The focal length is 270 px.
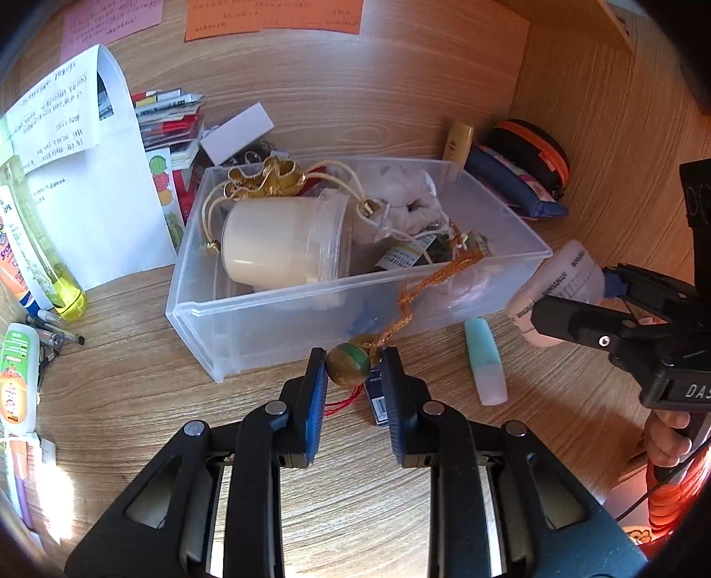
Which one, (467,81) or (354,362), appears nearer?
(354,362)

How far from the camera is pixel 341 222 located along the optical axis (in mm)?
130

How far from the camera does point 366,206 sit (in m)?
0.156

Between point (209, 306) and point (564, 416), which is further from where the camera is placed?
point (564, 416)

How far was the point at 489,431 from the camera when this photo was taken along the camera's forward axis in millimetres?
68

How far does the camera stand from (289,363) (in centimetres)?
17.6

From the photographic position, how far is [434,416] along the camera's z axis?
0.073 meters

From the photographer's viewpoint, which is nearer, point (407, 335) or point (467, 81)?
point (407, 335)

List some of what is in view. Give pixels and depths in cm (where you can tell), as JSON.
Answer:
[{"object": "bead charm", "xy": [349, 365], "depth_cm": 10.8}, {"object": "clear bin", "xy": [195, 306]}]

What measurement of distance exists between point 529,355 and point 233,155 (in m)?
0.333

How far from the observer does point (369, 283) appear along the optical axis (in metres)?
0.131

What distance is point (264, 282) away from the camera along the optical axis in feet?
0.459

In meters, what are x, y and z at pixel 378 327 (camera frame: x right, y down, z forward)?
(0.015, 0.025, 0.173)

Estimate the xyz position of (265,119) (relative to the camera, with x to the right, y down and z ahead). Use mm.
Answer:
(-89, -165, 222)

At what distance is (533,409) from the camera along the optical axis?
0.161 metres

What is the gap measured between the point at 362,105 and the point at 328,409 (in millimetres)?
358

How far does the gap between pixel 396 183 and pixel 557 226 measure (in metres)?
0.391

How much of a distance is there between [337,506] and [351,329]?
0.107 metres
